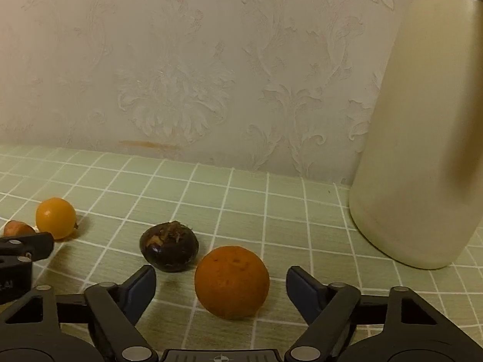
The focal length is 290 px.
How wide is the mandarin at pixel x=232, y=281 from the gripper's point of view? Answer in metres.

0.042 metres, roughly.

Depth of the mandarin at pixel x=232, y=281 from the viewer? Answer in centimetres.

I'd estimate 14.7 centimetres.

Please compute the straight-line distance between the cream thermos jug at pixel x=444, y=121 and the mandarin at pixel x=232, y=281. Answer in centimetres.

16.7 centimetres

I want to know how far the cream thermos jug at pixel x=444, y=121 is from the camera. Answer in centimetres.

Estimated at 13.9 centimetres.

